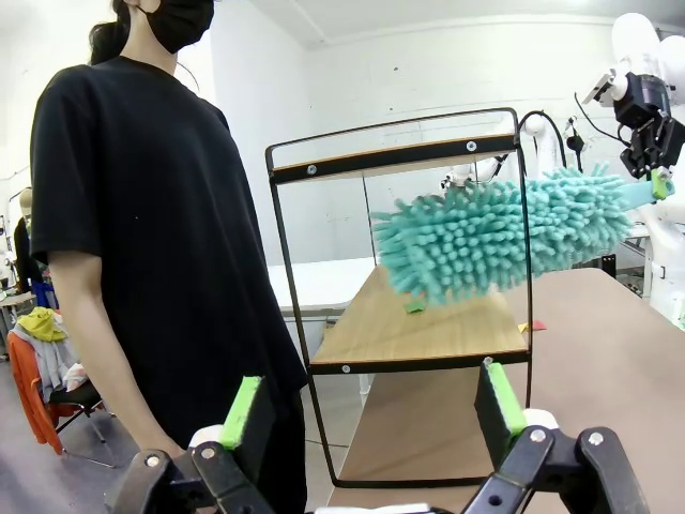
Measured from the camera, the point at (x=444, y=311) is four hundred twenty-four millimetres away.
Going straight from the point at (x=395, y=443) to the point at (x=112, y=317) covers three hundred seventy-two millimetres.
The distance between the lens and the person at pixel (x=150, y=236) is four hundred millimetres.
The range from the camera to the point at (x=112, y=317) is three hundred eighty-five millimetres.
Looking through the camera, the point at (x=639, y=302) is about six hundred ninety-two millimetres away.
